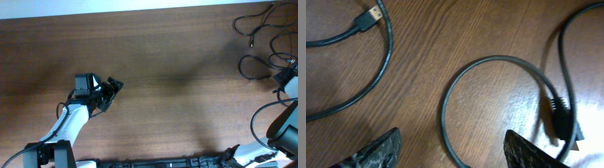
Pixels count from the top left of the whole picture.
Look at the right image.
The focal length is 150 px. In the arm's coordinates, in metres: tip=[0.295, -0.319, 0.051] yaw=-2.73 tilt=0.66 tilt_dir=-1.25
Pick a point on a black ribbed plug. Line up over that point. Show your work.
Black ribbed plug: at (560, 118)
Spot straight below the gripper: (449, 131)
Error right in the image ≈ 0.112 m
Error up in the image ≈ 0.012 m
Image right, in the arm's axes = (cos(yaw), sin(yaw)) = (cos(-2.73), sin(-2.73)) = (-0.916, -0.400)
Image up, in the arm's axes = (-sin(yaw), cos(yaw)) = (0.400, -0.916)
Move = error right · image right + error up · image up = 0.112 · (-0.916, -0.400) + 0.012 · (0.400, -0.916) = (-0.098, -0.056) m
Target = tip + move = (0.295, -0.319) + (-0.098, -0.056) = (0.197, -0.375) m
Distance to move = √((-0.098)² + (-0.056)²) = 0.113 m
Lined up already (within 0.02 m)? 0.113 ≥ 0.02, so no
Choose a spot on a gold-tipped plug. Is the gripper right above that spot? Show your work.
Gold-tipped plug: at (367, 16)
Spot straight below the gripper: (449, 131)
Error right in the image ≈ -0.090 m
Error up in the image ≈ 0.118 m
Image right, in the arm's axes = (cos(yaw), sin(yaw)) = (cos(-2.73), sin(-2.73)) = (-0.916, -0.400)
Image up, in the arm's axes = (-sin(yaw), cos(yaw)) = (0.400, -0.916)
Move = error right · image right + error up · image up = -0.090 · (-0.916, -0.400) + 0.118 · (0.400, -0.916) = (0.130, -0.072) m
Target = tip + move = (0.295, -0.319) + (0.130, -0.072) = (0.425, -0.391) m
Distance to move = √(0.130² + (-0.072)²) = 0.149 m
Lined up (within 0.02 m)? 0.149 ≥ 0.02, so no
